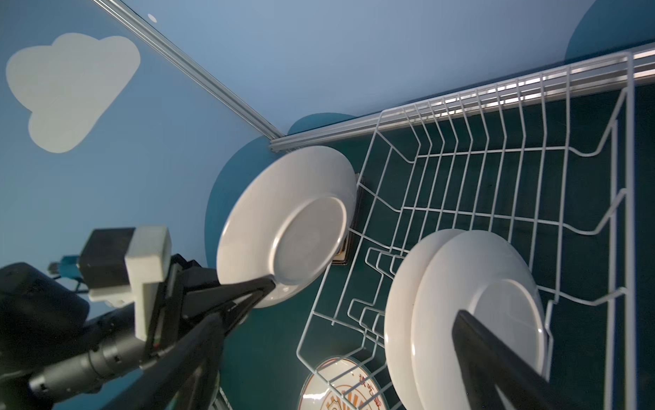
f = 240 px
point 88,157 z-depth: 585 millimeters.
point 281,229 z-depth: 237 millimeters.
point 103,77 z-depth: 584 millimeters.
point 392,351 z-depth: 233 millimeters.
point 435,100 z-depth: 402 millimeters.
